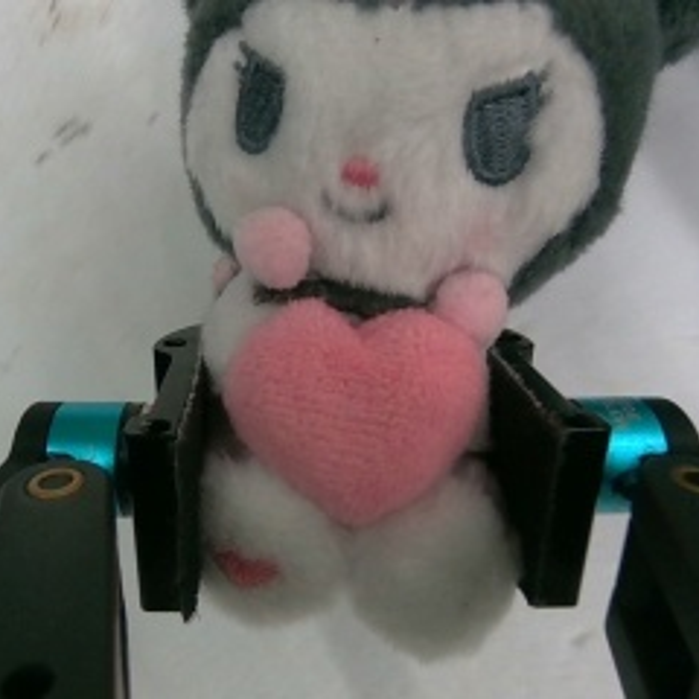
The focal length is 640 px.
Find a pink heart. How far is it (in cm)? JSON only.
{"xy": [353, 400], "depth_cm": 5.7}
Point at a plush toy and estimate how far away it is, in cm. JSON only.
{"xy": [415, 129], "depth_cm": 5.8}
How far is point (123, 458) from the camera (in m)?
0.076
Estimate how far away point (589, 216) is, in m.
0.064
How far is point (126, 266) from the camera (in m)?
0.153
